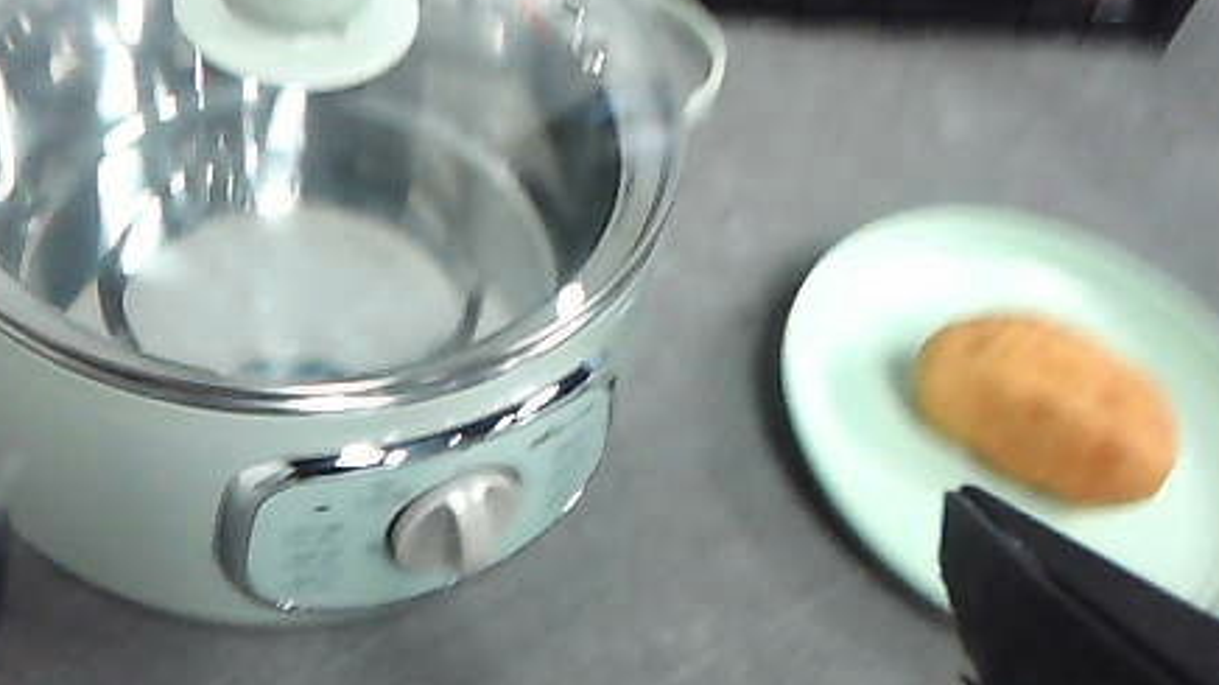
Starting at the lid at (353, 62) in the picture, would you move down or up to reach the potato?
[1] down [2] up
[1] down

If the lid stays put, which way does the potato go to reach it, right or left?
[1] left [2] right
[1] left

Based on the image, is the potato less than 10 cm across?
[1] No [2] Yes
[2] Yes

